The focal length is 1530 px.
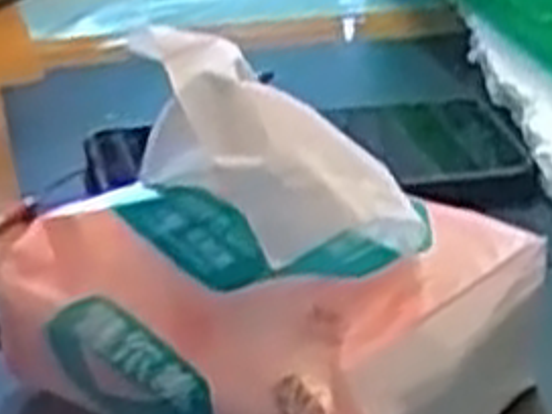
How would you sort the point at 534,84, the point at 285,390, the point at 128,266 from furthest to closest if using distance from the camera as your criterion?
the point at 534,84 > the point at 128,266 > the point at 285,390

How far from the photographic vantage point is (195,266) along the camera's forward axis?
0.433m

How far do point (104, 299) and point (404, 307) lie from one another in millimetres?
86

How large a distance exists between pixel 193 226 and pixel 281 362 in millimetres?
57

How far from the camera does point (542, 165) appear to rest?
59.1cm

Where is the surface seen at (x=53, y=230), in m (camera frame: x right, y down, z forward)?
(-0.065, 0.007, 0.460)

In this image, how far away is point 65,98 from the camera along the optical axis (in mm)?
702

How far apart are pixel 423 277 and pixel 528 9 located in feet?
1.067

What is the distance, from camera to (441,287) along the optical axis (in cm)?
41.6

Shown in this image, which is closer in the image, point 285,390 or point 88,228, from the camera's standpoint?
point 285,390

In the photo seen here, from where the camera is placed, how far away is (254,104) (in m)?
0.412

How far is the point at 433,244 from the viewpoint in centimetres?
42.1

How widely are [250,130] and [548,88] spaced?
272 mm

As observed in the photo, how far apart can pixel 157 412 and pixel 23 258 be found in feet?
0.214

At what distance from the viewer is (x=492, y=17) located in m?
0.748

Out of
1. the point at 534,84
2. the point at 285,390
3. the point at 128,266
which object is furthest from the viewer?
the point at 534,84

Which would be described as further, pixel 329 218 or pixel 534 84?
pixel 534 84

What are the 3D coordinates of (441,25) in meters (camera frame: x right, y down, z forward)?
(0.087, -0.096, 0.806)

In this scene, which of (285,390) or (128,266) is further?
(128,266)

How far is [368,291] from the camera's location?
0.412 meters

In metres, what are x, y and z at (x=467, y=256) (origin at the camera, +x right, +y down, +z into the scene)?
(0.054, 0.014, 0.424)

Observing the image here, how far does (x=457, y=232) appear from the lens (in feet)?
1.424
